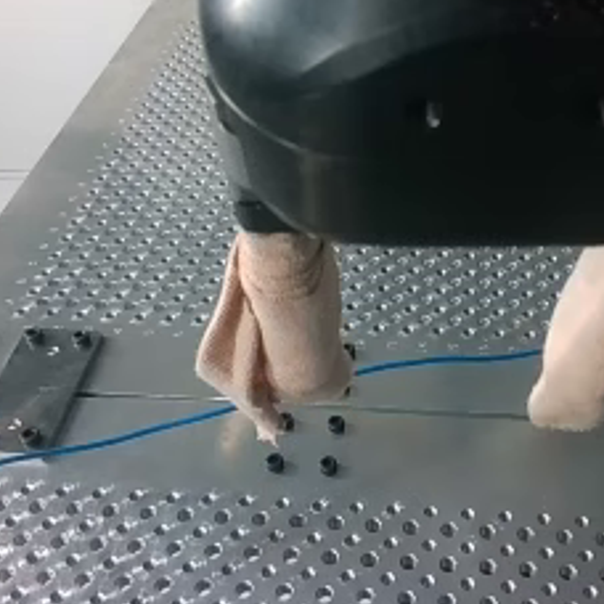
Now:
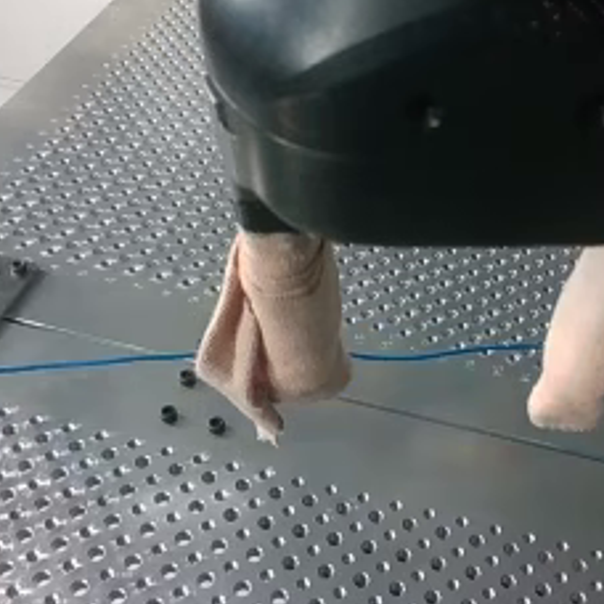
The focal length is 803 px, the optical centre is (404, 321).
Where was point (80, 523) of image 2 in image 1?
[209, 598]
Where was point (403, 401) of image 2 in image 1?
[519, 405]
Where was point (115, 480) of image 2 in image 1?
[235, 545]
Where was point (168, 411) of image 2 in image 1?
[274, 460]
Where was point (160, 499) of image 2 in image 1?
[288, 556]
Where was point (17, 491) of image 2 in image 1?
[132, 576]
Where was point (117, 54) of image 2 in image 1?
[130, 108]
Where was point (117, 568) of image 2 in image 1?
out of view
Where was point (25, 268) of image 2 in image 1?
[88, 338]
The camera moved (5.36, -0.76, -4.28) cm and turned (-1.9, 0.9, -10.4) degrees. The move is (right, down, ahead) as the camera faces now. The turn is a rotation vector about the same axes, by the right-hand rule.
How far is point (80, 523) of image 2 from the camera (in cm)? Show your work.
In image 1: (209, 598)
Lens distortion: small
With the camera's turn undone = (209, 598) rotated by (1.9, -0.9, 10.4) degrees = (153, 529)
Parallax in x = 153 - 80 = 73 px
Pixels from centre = 153 - 404 = -251 px
Depth = (focal length * move right - pixels from centre * move ahead) / parallax = (803 * 5.36 - (-251) * (-4.28)) / 73 = (4304.08 - 1074.28) / 73 = 3229.8 / 73 = 44.2 cm
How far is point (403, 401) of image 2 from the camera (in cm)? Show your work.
In image 1: (519, 405)
Lens distortion: small
With the camera's turn undone = (519, 405) rotated by (1.9, -0.9, 10.4) degrees = (491, 396)
Parallax in x = 491 - 403 = 88 px
Pixels from centre = 491 - 404 = 87 px
Depth = (focal length * move right - pixels from centre * move ahead) / parallax = (803 * 5.36 - 87 * (-4.28)) / 88 = (4304.08 - (-372.36)) / 88 = 4676.44 / 88 = 53.1 cm
